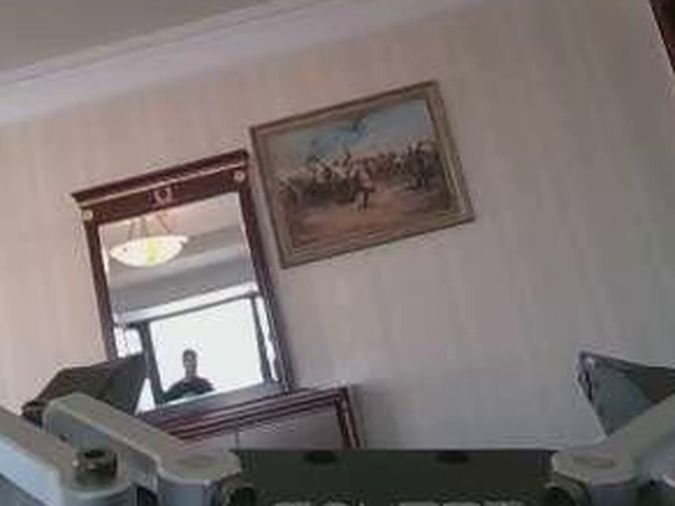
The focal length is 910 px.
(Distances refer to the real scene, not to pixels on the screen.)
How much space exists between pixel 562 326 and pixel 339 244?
0.927m

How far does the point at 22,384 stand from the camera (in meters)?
3.696

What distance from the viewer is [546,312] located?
3606mm

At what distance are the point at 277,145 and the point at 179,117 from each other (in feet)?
1.452

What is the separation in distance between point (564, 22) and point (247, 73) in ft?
4.446

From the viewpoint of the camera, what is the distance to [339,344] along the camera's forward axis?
3.653 meters

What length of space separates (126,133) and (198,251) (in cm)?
61.9

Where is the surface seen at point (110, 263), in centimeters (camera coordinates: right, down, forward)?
(-92.8, 3.8, 371.7)

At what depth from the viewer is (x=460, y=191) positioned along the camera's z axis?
3684 mm

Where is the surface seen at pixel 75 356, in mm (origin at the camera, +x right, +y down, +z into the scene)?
(-1044, 406, 3654)

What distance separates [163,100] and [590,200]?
71.57 inches

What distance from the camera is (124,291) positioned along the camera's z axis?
145.71 inches

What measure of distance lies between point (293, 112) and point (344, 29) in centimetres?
42.4

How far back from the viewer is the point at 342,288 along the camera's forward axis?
3.682 meters

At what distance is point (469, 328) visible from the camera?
3.622m

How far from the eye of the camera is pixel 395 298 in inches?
144.04

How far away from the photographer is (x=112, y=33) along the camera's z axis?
145.33 inches

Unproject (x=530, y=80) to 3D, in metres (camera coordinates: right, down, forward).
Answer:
(0.796, -0.718, 3.726)
